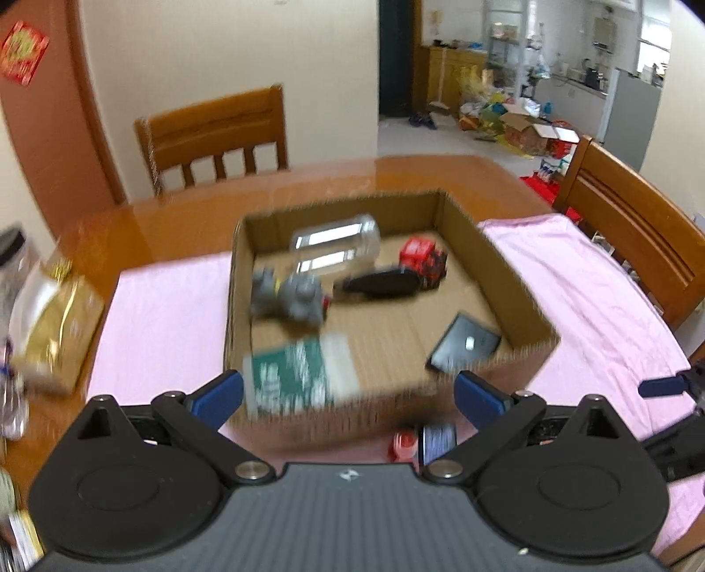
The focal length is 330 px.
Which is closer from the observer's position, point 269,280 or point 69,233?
point 269,280

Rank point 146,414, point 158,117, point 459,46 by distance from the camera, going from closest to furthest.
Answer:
point 146,414
point 158,117
point 459,46

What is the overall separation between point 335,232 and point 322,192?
8.29 inches

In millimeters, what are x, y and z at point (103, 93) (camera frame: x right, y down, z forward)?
(-1511, -1248, 1290)

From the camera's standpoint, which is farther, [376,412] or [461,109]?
[461,109]

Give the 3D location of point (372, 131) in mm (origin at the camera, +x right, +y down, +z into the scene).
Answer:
(156, -1096, 1987)

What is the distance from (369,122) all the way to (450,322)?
1.998 m

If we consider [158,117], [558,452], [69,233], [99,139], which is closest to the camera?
[558,452]

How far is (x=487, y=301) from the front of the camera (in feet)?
1.060

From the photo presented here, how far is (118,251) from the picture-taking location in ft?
1.438

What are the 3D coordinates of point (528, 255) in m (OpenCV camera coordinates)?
(0.246, -0.055, 0.400)

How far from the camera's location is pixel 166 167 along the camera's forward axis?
69.6 centimetres

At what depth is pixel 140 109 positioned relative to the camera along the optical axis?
4.829ft

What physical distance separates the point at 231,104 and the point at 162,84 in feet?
4.432

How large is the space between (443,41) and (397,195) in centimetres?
397.9

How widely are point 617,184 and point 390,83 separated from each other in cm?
365.3

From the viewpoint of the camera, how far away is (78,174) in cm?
129.5

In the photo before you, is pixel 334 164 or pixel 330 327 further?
pixel 334 164

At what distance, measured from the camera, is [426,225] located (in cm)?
41.5

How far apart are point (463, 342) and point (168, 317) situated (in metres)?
0.318

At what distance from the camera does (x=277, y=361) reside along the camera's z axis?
0.777 feet

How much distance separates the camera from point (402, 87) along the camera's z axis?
3.332 metres

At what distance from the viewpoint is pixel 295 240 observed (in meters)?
0.329
